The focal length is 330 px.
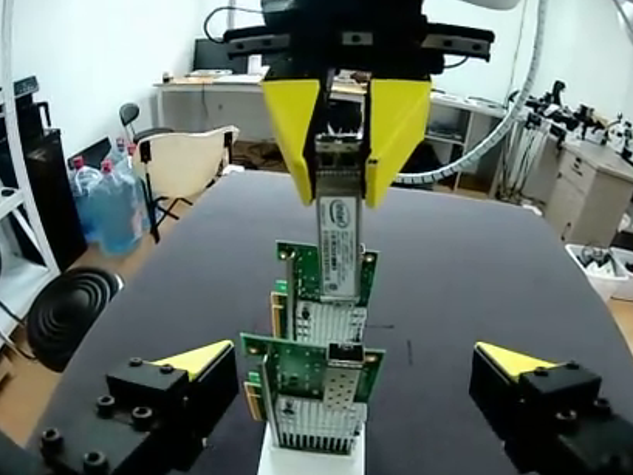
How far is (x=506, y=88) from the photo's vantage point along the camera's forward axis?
2322mm

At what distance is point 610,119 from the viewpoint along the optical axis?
192.7cm

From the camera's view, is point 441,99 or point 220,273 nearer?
point 220,273

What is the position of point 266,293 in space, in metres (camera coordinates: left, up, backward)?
(0.059, -0.066, -0.378)

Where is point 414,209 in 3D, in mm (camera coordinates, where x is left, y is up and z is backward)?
(-176, 50, -569)

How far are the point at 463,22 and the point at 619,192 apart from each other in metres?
1.91

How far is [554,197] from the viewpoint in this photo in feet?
5.54

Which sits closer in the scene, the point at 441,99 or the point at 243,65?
the point at 441,99

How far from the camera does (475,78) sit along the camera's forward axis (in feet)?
7.72

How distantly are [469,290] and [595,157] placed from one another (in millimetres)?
1853

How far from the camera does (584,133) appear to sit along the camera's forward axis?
58.87 inches

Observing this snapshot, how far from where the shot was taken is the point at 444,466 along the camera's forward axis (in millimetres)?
204

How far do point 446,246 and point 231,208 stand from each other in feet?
1.18

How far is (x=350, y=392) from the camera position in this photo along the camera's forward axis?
0.14m

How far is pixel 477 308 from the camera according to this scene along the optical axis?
1.193 feet

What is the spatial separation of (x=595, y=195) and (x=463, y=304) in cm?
171.8
